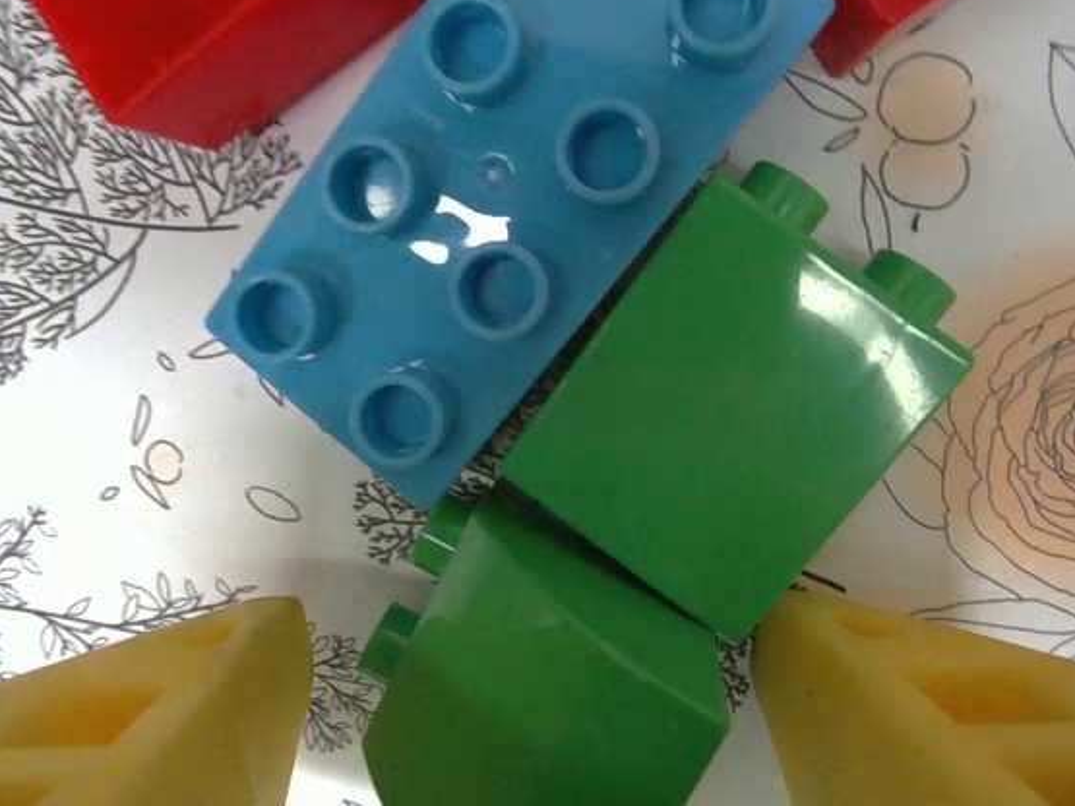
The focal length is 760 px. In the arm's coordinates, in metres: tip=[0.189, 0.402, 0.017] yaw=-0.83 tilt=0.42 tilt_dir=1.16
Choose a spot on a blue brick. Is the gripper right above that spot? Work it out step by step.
Blue brick: pixel (523, 167)
Spot straight below the gripper: (538, 628)
Offset right in the image ≈ 0.002 m
Offset up in the image ≈ 0.052 m
Image right, in the arm's axes = (cos(yaw), sin(yaw)) = (cos(-0.83), sin(-0.83)) = (0.675, -0.738)
Image up, in the arm's axes = (-sin(yaw), cos(yaw)) = (0.738, 0.675)
Move = offset right · image right + offset up · image up = 0.002 · (0.675, -0.738) + 0.052 · (0.738, 0.675) = (0.040, 0.034) m
New position = tip + move = (0.189, 0.402) + (0.040, 0.034) = (0.229, 0.436) m
Length of the move = √(0.040² + 0.034²) = 0.052 m
Lined up (within 0.02 m)? 0.052 ≥ 0.02, so no
